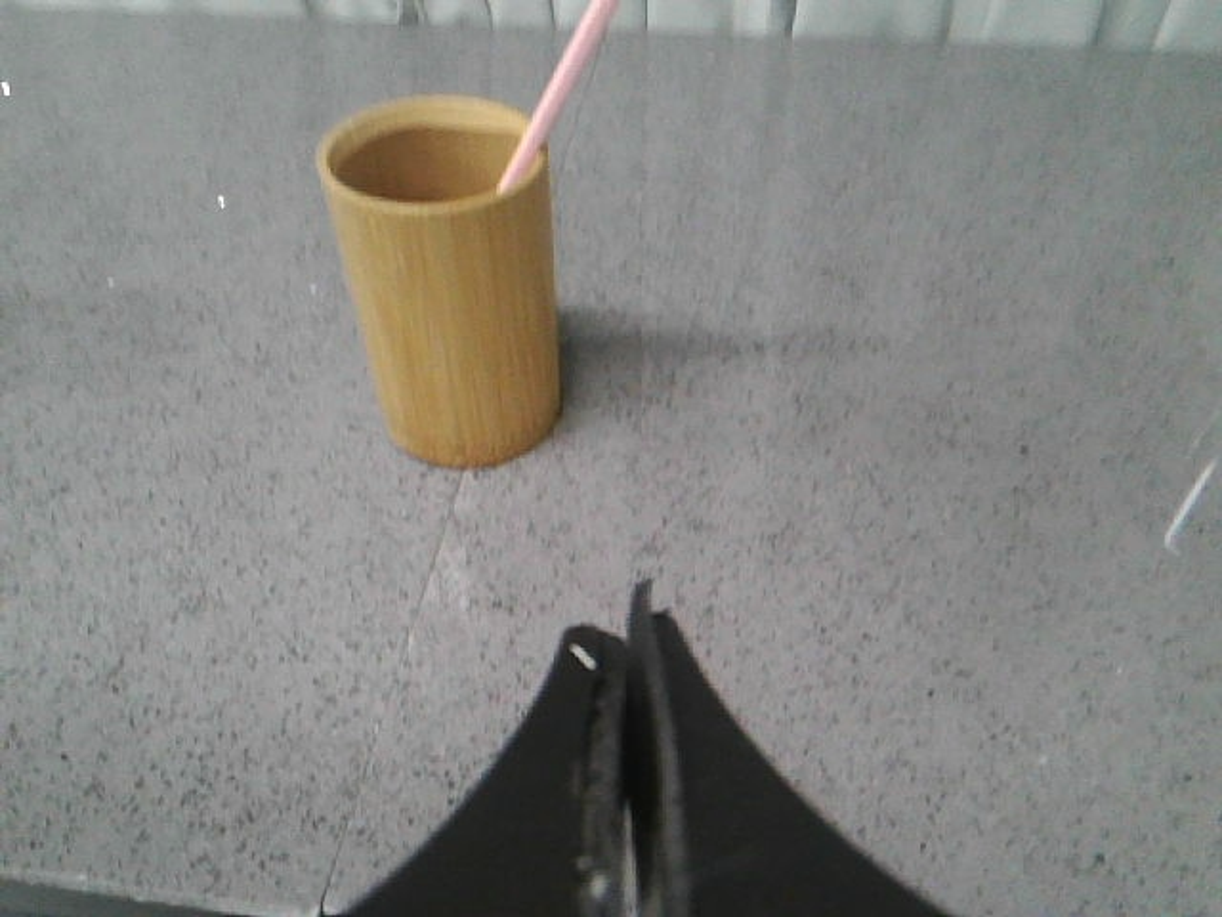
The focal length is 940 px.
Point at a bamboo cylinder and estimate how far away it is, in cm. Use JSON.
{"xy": [447, 256], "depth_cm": 32.1}
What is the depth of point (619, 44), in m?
0.693
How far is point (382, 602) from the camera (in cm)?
35.8
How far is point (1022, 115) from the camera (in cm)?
60.6
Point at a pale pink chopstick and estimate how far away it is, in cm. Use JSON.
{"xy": [554, 90], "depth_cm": 31.7}
